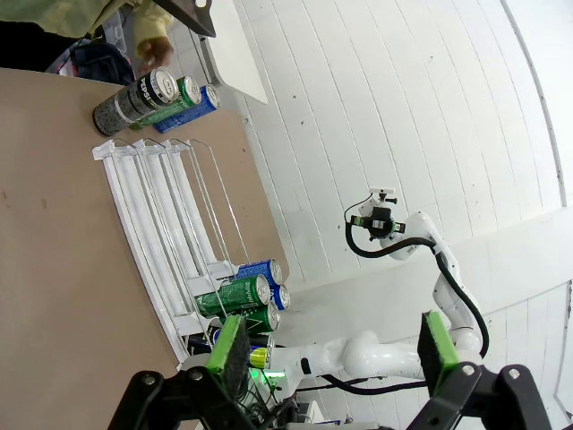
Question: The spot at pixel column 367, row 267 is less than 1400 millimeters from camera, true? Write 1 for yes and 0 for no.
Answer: 0

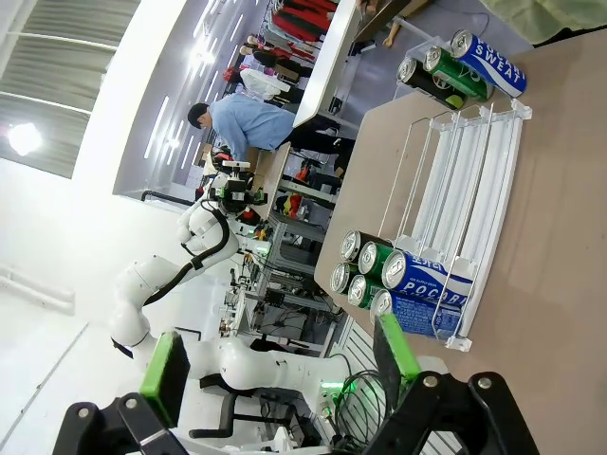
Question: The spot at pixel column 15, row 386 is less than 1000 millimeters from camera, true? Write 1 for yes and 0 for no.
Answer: 0

